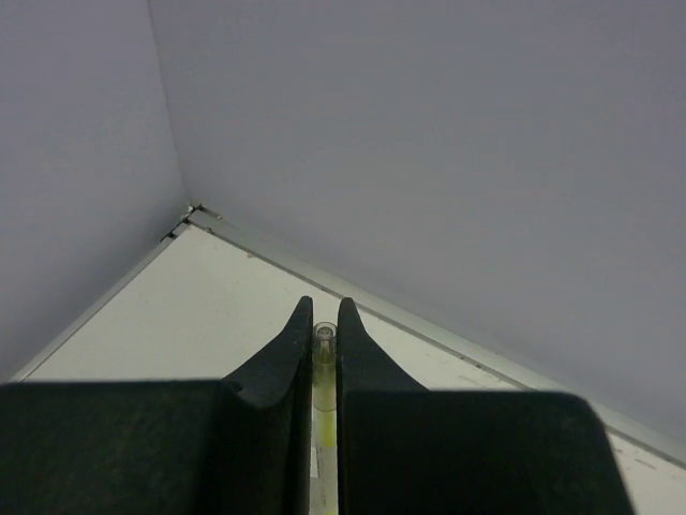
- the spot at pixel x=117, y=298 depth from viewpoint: 17.9 inches
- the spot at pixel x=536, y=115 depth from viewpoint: 11.5 inches
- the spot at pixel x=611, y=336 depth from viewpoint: 15.5 inches
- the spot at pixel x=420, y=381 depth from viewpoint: 17.3 inches
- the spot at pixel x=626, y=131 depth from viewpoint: 10.7 inches
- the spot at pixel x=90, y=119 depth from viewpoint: 15.1 inches
